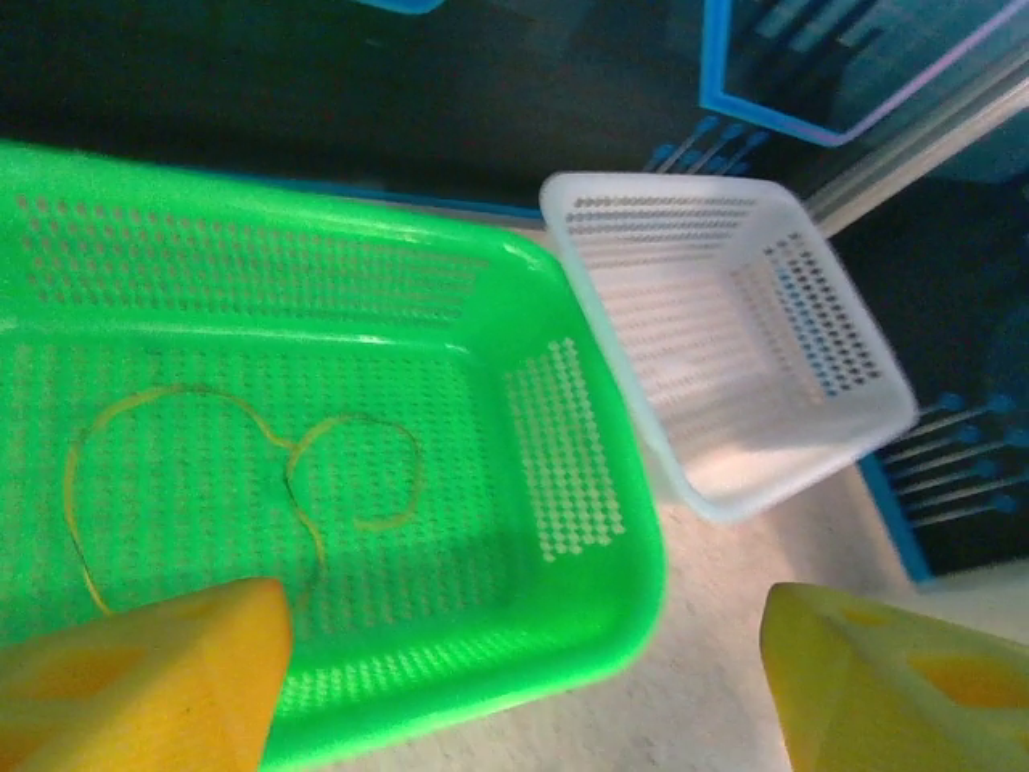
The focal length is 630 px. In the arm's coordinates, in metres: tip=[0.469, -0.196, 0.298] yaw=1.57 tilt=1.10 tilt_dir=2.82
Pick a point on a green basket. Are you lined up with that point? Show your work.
Green basket: at (627, 531)
Spot straight below the gripper: (224, 703)
Offset right in the picture ≈ 0.187 m
Offset up in the picture ≈ 0.093 m
Picture right, in the arm's axes = (cos(yaw), sin(yaw)) = (cos(1.57), sin(1.57)) = (0.001, 1.000)
Picture up, in the arm's axes = (-sin(yaw), cos(yaw)) = (-1.000, 0.001)
Move = offset right · picture right + offset up · picture up = 0.187 · (0.001, 1.000) + 0.093 · (-1.000, 0.001) = (-0.093, 0.187) m
Target = tip + move = (0.469, -0.196) + (-0.093, 0.187) = (0.376, -0.009) m
Length of the move = √((-0.093)² + 0.187²) = 0.209 m
Lined up (within 0.02 m)? 0.209 ≥ 0.02, so no
